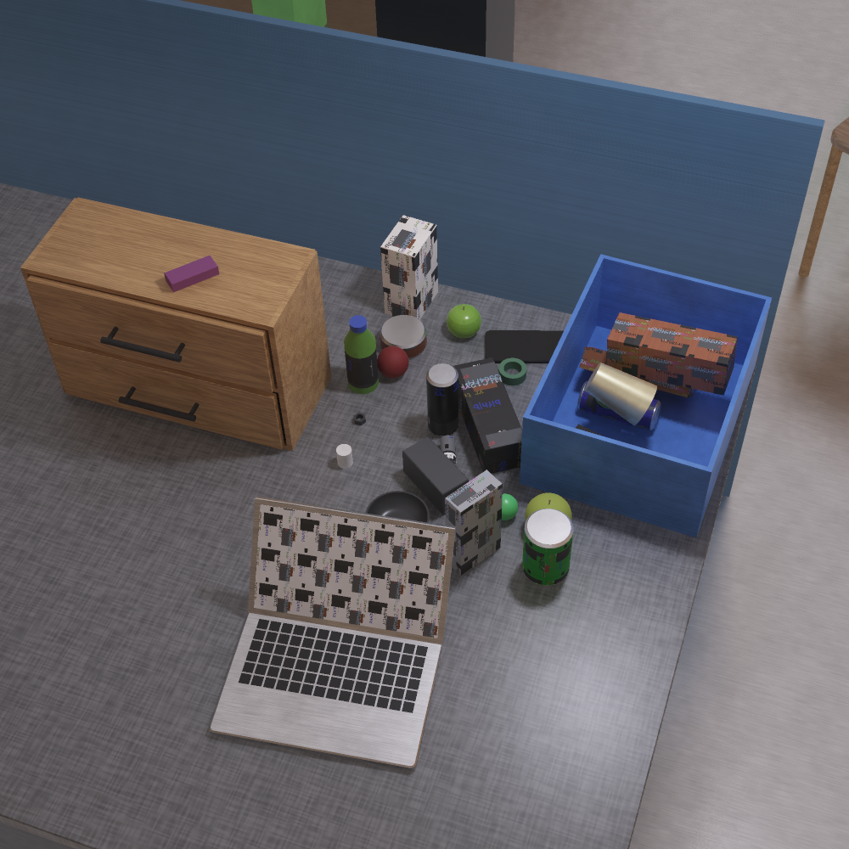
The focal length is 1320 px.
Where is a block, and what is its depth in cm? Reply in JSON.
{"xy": [432, 472], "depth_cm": 213.2}
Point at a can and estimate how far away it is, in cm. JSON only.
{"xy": [404, 334], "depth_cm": 236.4}
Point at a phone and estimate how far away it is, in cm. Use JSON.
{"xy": [521, 345], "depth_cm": 237.8}
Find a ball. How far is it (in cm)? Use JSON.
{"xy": [392, 362], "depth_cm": 230.2}
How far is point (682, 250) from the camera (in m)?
2.579
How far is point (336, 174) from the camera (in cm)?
274.4
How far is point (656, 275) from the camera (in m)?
2.266
